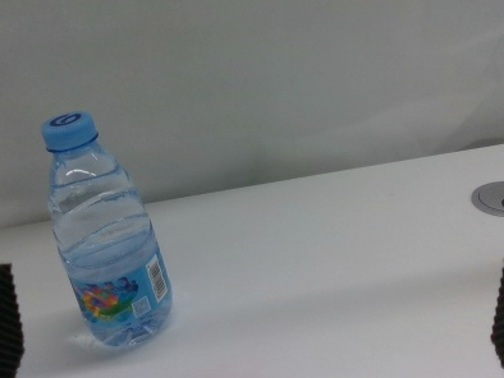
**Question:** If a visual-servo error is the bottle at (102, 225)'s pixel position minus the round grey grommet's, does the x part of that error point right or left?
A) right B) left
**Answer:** B) left

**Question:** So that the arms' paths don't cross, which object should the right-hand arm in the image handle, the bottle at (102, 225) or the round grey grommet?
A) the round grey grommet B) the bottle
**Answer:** A) the round grey grommet

